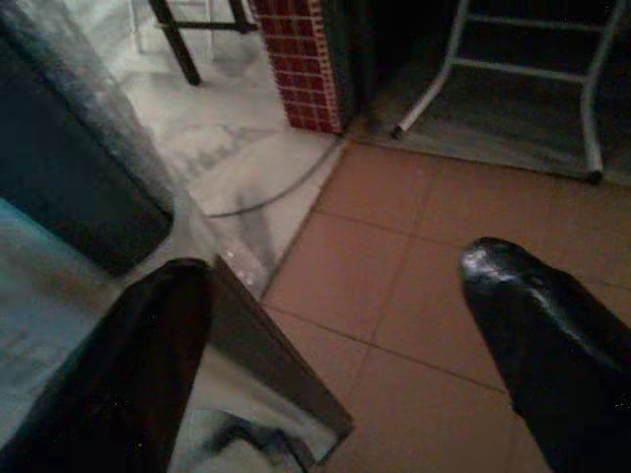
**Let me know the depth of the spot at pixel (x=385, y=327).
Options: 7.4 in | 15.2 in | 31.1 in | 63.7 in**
31.1 in

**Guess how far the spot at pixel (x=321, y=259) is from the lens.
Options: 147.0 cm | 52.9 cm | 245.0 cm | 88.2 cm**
88.2 cm

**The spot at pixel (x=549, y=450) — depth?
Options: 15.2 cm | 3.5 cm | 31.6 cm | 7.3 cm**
7.3 cm

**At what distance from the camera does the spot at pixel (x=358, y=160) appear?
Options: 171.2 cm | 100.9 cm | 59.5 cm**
100.9 cm

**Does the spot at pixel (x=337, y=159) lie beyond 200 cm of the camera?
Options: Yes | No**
No

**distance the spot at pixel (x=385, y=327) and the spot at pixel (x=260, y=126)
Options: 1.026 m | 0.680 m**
0.680 m

